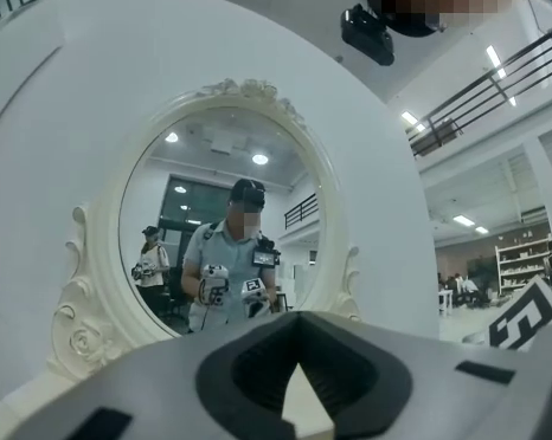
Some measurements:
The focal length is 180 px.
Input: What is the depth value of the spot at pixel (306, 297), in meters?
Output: Approximately 0.364 m
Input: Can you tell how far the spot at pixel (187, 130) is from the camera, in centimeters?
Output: Approximately 38.1 cm
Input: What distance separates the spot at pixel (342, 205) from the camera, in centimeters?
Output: Approximately 44.3 cm
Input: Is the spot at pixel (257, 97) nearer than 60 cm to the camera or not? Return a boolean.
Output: True
